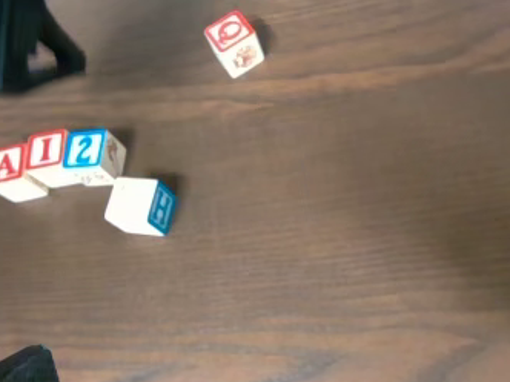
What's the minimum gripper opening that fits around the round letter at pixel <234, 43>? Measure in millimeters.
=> 34
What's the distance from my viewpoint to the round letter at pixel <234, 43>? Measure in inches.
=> 14.0
